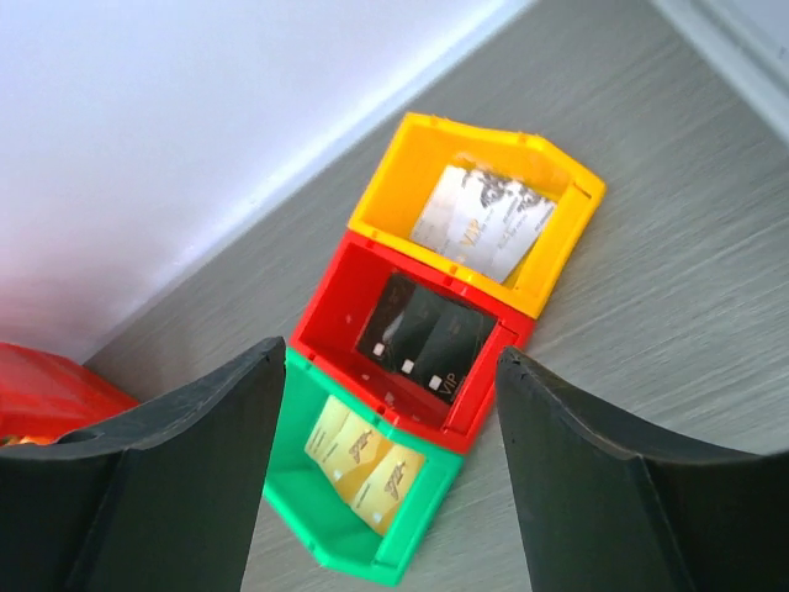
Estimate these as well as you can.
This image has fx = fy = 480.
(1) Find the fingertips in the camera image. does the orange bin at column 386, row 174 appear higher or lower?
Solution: higher
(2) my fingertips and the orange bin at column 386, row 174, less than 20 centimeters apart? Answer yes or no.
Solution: no
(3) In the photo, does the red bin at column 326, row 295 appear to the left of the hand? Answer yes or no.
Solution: yes
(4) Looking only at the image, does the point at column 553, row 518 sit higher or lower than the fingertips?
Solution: lower
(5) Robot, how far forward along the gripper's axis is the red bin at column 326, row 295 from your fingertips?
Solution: 20.0 centimeters
